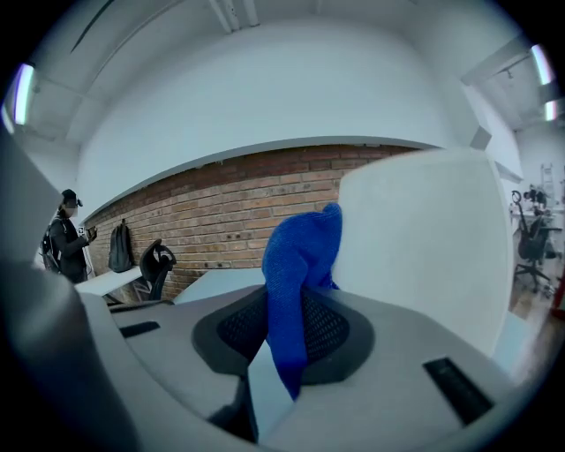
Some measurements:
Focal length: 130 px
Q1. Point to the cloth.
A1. (298, 264)

